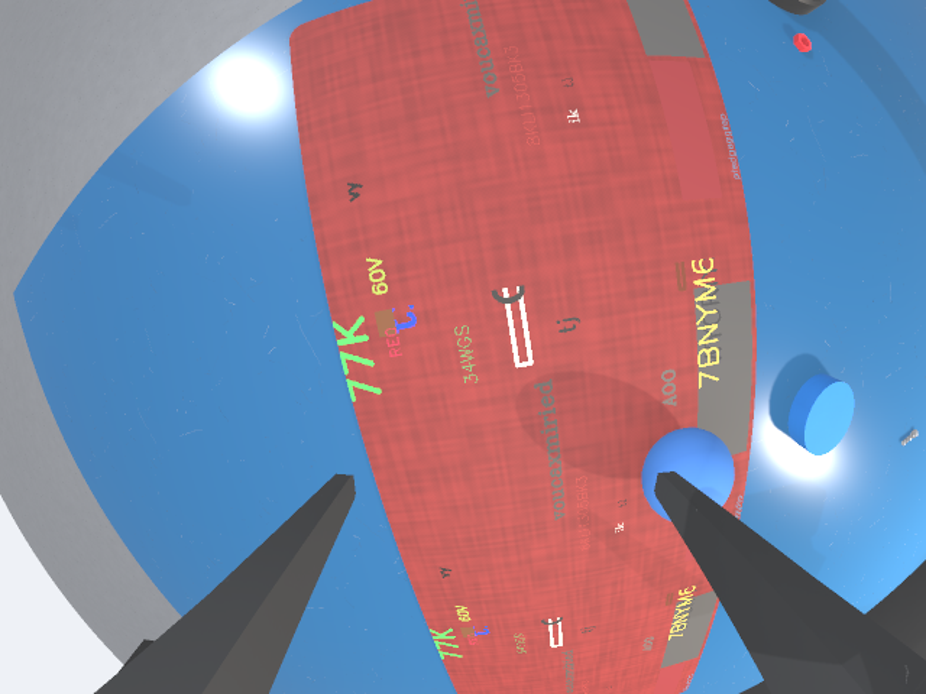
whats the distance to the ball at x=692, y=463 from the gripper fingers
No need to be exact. 126 mm
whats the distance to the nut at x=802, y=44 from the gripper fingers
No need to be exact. 342 mm
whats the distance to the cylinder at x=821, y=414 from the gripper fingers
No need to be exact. 247 mm
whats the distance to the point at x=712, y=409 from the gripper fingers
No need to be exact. 181 mm
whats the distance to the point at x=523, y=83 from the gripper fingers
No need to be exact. 201 mm
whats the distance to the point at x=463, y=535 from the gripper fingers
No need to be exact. 163 mm
